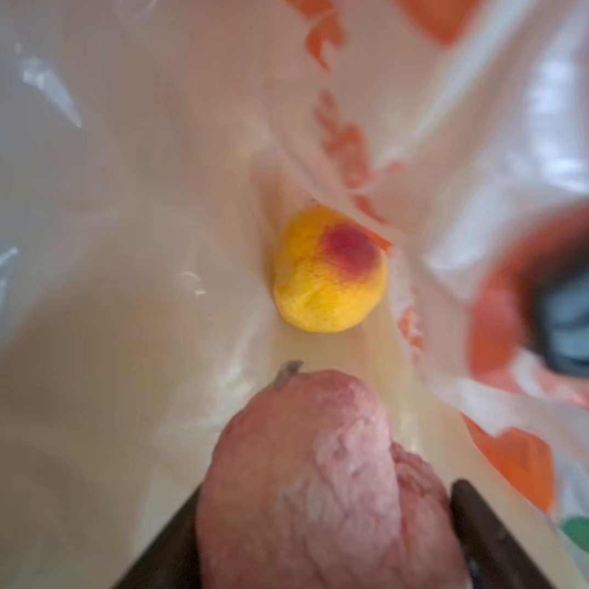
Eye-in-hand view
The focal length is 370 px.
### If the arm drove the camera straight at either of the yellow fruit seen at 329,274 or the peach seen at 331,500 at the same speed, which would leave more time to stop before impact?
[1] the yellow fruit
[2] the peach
1

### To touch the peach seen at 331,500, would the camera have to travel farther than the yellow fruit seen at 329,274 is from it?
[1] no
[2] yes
1

